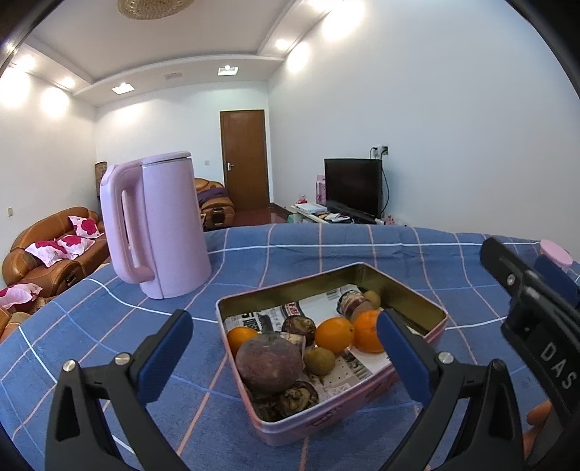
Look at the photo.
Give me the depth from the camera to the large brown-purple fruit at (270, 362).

13.6 cm

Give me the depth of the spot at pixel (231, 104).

353.3 cm

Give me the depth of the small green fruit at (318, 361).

17.3 cm

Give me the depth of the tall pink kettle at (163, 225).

27.7 cm

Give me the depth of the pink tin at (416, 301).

21.0 cm

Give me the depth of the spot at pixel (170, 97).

307.8 cm

